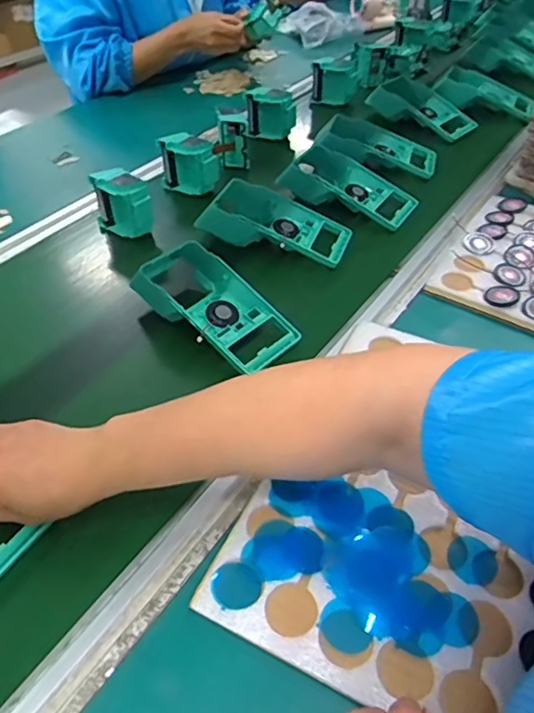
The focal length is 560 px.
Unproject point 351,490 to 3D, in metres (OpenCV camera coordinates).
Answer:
(0.067, 0.106, 0.441)

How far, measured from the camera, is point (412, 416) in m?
0.34

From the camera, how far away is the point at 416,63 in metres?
1.25

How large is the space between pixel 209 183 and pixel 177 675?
0.65m

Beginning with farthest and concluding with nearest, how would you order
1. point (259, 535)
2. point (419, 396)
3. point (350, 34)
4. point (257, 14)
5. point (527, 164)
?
1. point (350, 34)
2. point (257, 14)
3. point (527, 164)
4. point (259, 535)
5. point (419, 396)

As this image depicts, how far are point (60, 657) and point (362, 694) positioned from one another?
0.642 ft

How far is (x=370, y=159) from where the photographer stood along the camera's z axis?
87.8 centimetres

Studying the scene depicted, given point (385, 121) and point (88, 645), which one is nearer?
point (88, 645)

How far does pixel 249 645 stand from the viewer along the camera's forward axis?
363mm

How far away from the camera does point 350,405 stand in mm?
354

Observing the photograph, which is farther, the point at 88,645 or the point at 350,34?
the point at 350,34

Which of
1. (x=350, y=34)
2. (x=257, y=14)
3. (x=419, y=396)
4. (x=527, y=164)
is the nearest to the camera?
(x=419, y=396)

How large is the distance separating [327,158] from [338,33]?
2.472 feet

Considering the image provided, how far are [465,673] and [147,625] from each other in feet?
0.68

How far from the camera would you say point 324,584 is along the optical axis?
15.15 inches

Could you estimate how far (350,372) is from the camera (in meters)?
0.36

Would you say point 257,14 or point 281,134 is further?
point 257,14

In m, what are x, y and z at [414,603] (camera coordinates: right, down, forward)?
(0.100, 0.168, 0.378)

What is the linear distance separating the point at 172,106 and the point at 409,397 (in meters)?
1.01

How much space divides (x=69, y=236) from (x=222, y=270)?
285 mm

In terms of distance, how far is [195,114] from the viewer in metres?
1.11

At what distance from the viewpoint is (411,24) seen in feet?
4.31

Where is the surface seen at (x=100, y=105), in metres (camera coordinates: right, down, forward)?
(-0.346, -0.520, 1.155)
